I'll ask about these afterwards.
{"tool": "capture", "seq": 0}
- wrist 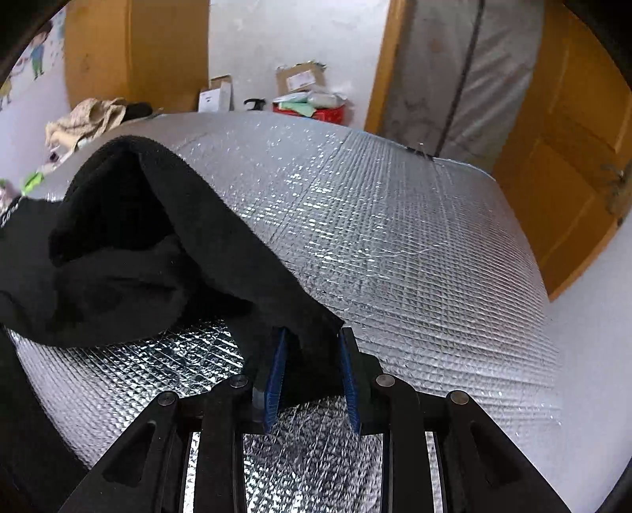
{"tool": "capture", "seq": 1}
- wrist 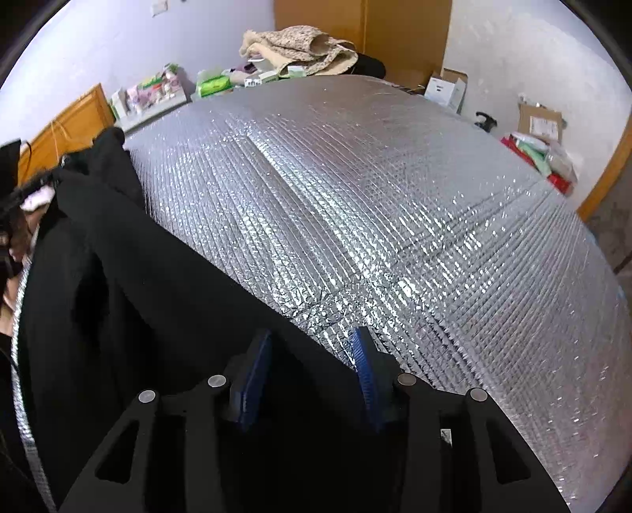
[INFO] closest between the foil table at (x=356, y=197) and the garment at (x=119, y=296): The garment
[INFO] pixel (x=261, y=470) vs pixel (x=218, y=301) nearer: Pixel (x=261, y=470)
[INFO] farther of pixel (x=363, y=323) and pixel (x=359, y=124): Pixel (x=359, y=124)
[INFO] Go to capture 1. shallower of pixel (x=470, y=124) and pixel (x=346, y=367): Pixel (x=346, y=367)
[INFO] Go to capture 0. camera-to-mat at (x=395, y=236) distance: 7.9 inches
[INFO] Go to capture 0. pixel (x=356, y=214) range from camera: 8.4 inches
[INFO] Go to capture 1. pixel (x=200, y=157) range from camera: 8.5 inches
